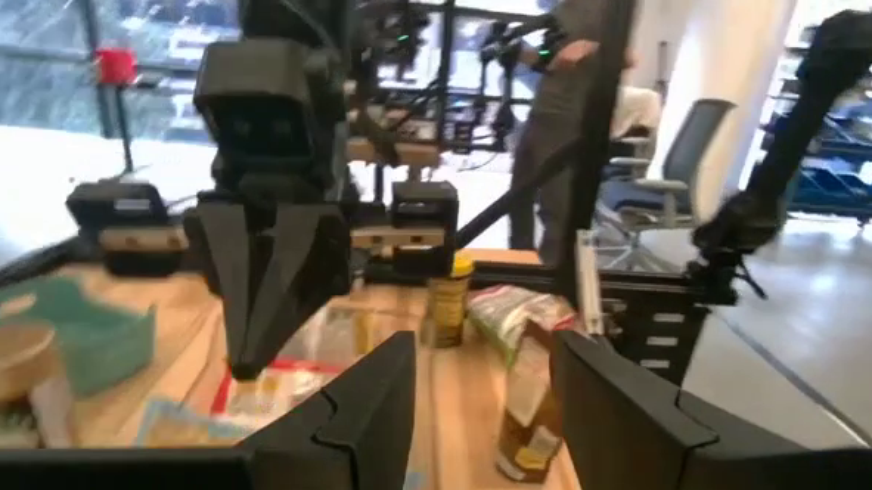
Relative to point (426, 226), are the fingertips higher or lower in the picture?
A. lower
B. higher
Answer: A.
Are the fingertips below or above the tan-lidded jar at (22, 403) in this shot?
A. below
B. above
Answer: B.
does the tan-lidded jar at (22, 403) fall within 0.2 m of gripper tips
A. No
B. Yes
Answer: A.
